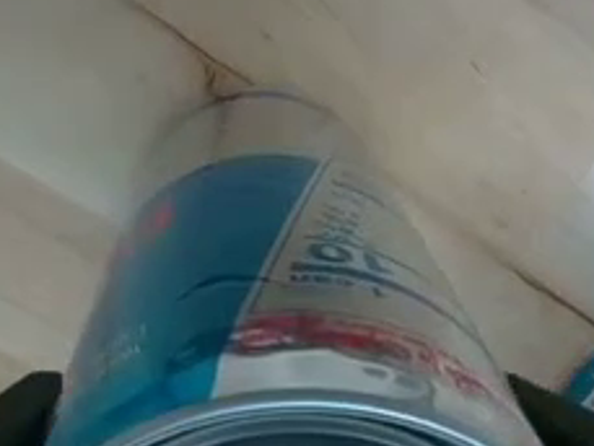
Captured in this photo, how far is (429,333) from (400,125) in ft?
0.381

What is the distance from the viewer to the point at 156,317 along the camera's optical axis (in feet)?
0.279

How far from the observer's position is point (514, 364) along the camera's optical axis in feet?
0.707

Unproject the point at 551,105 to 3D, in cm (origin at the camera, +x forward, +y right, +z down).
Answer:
(19.5, 5.5, -2.6)

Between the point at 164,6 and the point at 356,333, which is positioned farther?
the point at 164,6

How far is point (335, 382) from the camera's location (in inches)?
2.76

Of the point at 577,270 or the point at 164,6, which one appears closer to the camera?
the point at 164,6

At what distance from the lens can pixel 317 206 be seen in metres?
0.110

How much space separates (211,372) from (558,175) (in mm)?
147

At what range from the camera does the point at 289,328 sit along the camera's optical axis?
7.8cm

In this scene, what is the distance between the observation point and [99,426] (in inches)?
2.76

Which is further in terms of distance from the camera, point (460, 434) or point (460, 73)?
point (460, 73)

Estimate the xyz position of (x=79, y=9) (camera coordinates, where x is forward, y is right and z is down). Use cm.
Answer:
(18.2, -4.7, -4.6)

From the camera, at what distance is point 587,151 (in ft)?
0.655

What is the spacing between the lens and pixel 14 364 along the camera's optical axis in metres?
0.209

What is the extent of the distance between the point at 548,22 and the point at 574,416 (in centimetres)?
11.7

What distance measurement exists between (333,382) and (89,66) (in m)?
0.134
